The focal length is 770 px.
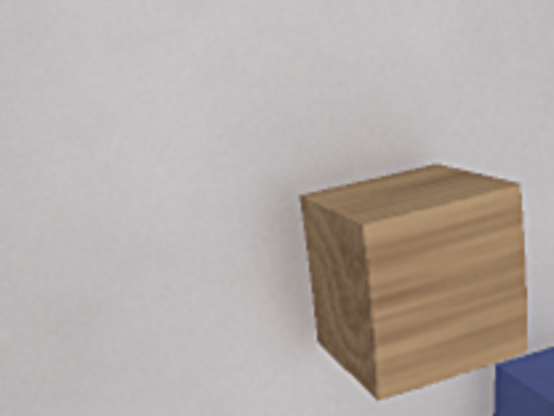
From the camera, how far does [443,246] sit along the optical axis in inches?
5.28

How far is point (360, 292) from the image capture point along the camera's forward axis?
0.135 m

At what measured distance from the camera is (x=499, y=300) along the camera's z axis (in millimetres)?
140

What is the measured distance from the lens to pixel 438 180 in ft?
0.498
